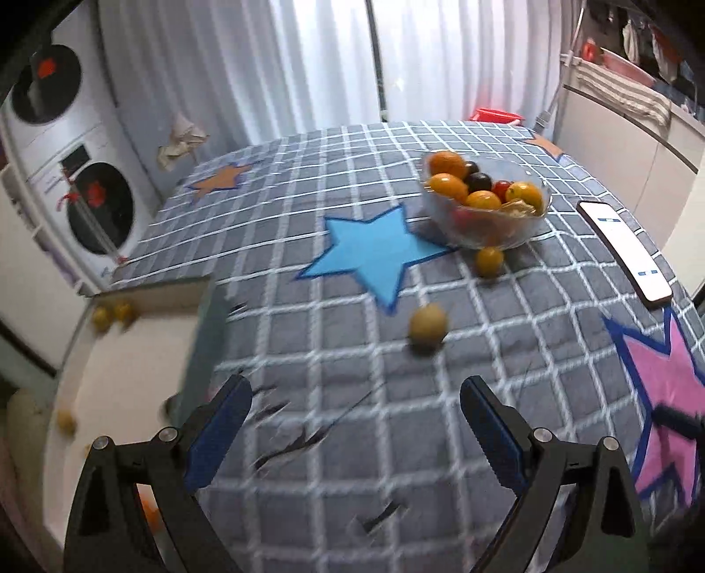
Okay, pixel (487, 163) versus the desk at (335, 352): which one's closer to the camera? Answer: desk at (335, 352)
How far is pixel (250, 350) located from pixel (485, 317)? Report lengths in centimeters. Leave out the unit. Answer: 16.7
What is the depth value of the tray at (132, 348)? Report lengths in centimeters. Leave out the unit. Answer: 19.4
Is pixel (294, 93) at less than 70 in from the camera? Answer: Yes.
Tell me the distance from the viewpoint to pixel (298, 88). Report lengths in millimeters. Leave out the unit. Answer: 1068
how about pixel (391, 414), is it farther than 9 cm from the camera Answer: Yes.
